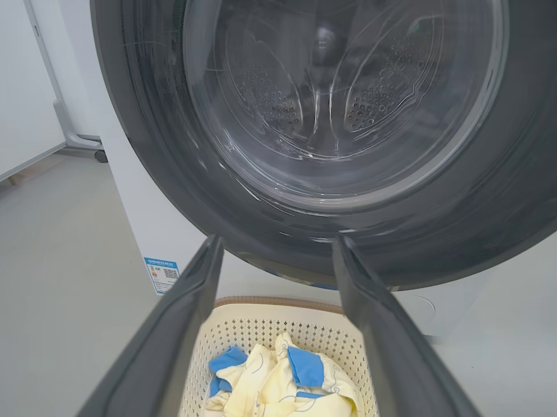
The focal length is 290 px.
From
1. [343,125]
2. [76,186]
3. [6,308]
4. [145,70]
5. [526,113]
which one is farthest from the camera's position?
[76,186]

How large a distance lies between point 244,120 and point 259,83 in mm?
50

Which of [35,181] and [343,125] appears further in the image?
[35,181]

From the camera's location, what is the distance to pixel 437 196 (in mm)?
323

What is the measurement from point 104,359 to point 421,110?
0.637 metres

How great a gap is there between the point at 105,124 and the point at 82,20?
121 mm

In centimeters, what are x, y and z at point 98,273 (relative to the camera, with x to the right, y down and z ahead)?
(-42.9, 15.4, 67.0)

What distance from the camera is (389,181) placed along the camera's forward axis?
357 mm

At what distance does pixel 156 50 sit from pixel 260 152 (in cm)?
16.7

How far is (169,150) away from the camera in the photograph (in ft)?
1.150

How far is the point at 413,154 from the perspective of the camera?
0.338 metres

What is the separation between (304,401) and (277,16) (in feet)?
1.581

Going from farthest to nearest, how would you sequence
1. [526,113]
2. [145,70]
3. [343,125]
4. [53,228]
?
[53,228], [343,125], [145,70], [526,113]

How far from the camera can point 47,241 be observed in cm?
75.7

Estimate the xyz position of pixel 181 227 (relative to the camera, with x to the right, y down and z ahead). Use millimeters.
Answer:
(-156, 31, 457)

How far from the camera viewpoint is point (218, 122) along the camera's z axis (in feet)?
1.182

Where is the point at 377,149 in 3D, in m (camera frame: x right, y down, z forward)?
(0.125, -0.074, 0.359)

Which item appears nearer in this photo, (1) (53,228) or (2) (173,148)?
(2) (173,148)

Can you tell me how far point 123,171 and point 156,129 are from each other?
4.57 inches

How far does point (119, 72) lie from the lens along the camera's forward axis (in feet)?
0.973

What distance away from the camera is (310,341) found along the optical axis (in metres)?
0.475

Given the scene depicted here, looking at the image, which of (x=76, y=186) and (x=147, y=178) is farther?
(x=76, y=186)

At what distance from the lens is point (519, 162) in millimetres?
270
